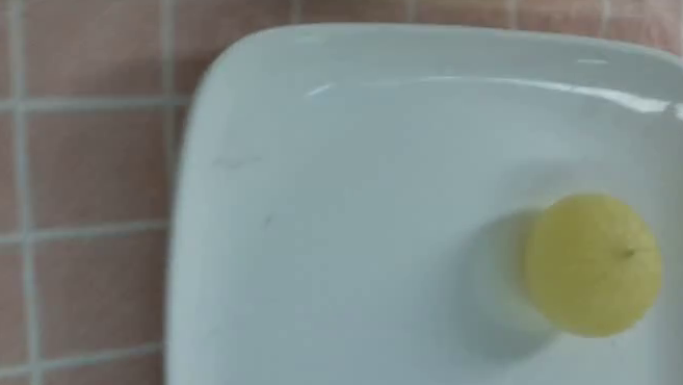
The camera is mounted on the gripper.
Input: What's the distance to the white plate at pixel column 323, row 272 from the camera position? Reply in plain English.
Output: From the viewpoint of this photo, the white plate at pixel column 323, row 272 is 32.9 cm away.
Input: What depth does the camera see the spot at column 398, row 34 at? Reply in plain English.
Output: From where the picture was taken, the spot at column 398, row 34 is about 33.5 cm away.
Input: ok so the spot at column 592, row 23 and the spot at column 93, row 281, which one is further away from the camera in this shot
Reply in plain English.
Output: Looking at the spot at column 592, row 23 and the spot at column 93, row 281, the one further back is the spot at column 592, row 23.
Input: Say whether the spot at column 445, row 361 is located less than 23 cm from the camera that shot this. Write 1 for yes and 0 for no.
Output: 0
